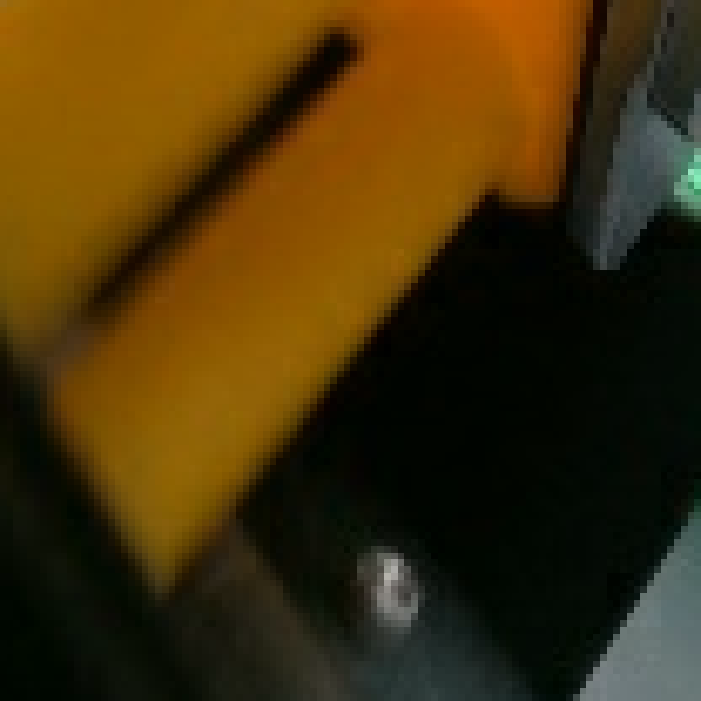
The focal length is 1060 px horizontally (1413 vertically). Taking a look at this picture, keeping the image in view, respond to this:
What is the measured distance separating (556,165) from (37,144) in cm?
6.6

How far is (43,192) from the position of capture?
98mm

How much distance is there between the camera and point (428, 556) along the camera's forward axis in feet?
0.53

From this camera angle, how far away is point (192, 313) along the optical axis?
116 millimetres

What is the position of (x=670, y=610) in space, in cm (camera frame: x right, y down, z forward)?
(7.0, 4.2, 23.3)

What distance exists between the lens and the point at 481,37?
0.13 meters

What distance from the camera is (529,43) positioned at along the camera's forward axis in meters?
0.12

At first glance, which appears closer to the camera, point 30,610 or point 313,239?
point 30,610

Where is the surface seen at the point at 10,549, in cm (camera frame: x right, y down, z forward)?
(-2.1, 0.9, 6.7)

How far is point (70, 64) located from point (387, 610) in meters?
0.07

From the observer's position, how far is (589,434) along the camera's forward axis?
150mm

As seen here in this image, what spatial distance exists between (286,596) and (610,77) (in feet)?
0.20

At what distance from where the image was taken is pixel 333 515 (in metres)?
0.15

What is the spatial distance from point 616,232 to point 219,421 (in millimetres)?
54

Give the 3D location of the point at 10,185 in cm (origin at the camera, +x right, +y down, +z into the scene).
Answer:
(-3.1, -1.1, 9.6)

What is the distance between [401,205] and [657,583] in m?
0.14

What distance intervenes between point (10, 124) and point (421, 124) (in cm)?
4.9

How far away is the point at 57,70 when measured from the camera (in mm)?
98

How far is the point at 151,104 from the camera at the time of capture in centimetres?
10.1
